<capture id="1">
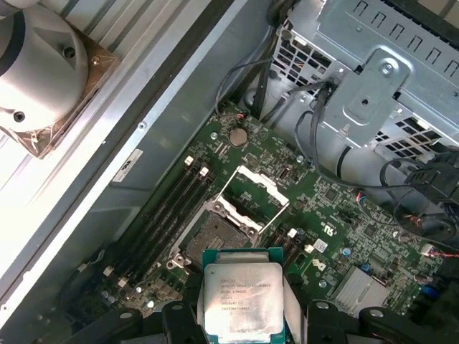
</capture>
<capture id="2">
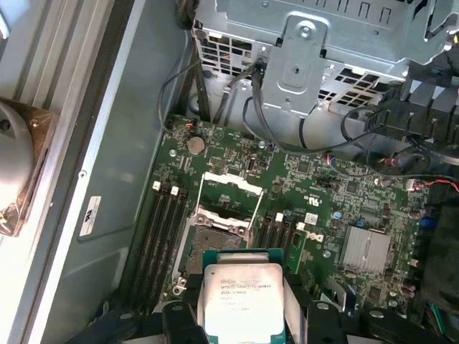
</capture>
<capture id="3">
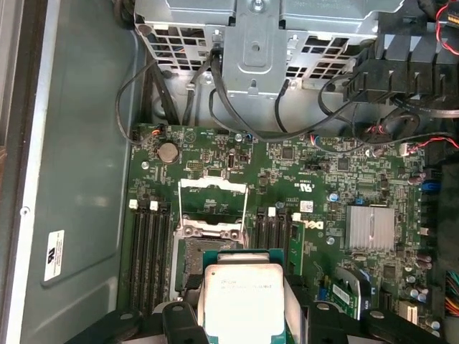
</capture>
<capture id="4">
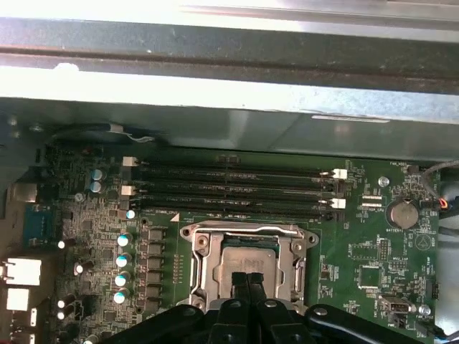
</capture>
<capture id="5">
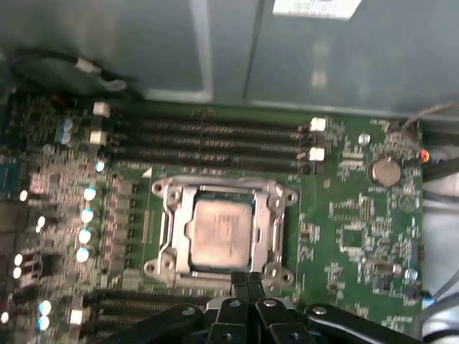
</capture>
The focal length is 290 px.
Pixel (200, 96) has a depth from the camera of 0.203m.
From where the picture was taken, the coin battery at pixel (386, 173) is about 0.200m away.
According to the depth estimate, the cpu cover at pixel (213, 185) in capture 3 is 0.293m from the camera.
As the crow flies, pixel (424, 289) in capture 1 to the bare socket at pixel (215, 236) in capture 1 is 0.236m.
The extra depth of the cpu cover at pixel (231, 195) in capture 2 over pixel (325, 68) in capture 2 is 0.074m.
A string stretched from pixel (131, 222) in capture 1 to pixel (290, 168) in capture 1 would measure 0.187m.
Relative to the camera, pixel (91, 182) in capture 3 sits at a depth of 0.225m.
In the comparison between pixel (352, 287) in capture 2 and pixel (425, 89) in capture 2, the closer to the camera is pixel (425, 89) in capture 2.
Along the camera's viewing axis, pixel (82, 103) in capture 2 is 0.175m out.
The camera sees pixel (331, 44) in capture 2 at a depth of 0.246m.
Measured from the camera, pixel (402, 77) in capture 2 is 0.245m away.
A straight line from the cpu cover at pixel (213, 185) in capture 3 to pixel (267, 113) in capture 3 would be 0.098m long.
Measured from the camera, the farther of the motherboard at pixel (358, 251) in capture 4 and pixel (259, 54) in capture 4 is the motherboard at pixel (358, 251) in capture 4.
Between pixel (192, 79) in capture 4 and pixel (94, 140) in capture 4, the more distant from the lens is pixel (94, 140) in capture 4.
